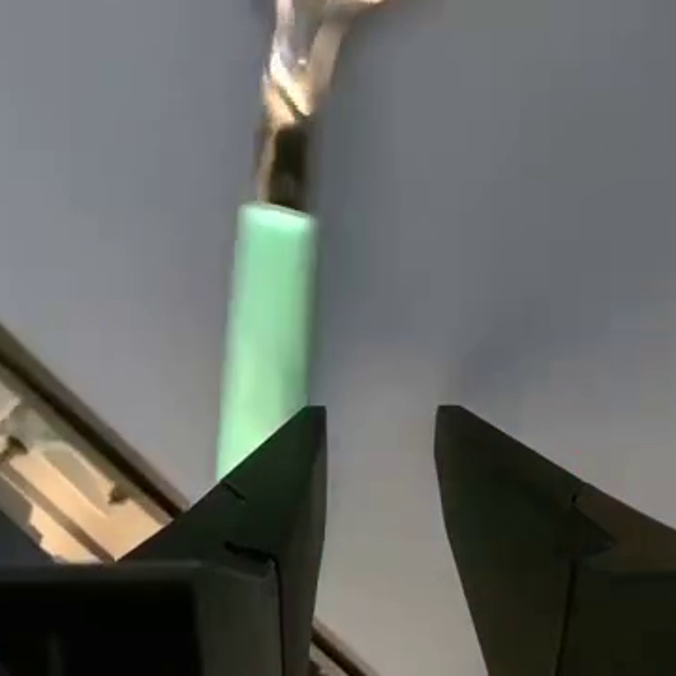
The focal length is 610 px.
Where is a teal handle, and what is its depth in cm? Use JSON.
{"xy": [267, 357], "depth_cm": 11.8}
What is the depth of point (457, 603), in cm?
15.0
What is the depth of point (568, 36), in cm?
8.0
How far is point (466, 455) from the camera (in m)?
0.089
